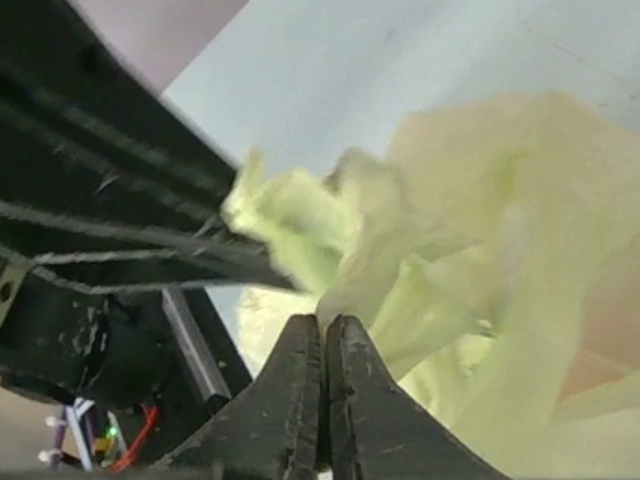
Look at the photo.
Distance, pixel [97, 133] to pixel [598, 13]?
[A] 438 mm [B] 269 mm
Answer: A
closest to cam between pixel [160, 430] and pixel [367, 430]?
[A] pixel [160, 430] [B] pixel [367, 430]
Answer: B
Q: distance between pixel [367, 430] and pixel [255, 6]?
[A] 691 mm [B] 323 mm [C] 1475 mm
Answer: A
